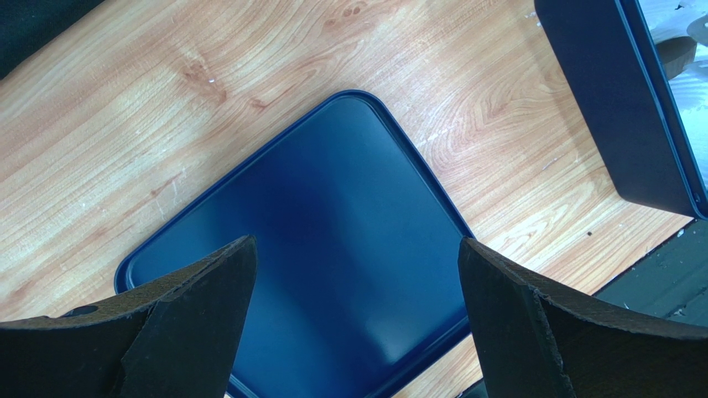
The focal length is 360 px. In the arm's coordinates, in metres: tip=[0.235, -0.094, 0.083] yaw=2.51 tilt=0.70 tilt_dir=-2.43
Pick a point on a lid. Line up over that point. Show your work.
Lid: at (316, 191)
Spot straight below the gripper: (335, 209)
Offset right in the picture ≈ -0.011 m
Offset up in the picture ≈ 0.012 m
Picture right, in the arm's axes = (cos(yaw), sin(yaw)) = (cos(2.51), sin(2.51)) = (-0.807, 0.590)
Picture up, in the arm's axes = (-sin(yaw), cos(yaw)) = (-0.590, -0.807)
Move = offset right × picture right + offset up × picture up = -0.011 × (-0.807, 0.590) + 0.012 × (-0.590, -0.807) = (0.002, -0.016) m
Goal = tip + move = (0.235, -0.094) + (0.002, -0.016) = (0.237, -0.110) m
Distance to move = √(0.002² + (-0.016)²) = 0.016 m
Lined up before moving (within 0.02 m)? 0.016 < 0.02, so yes
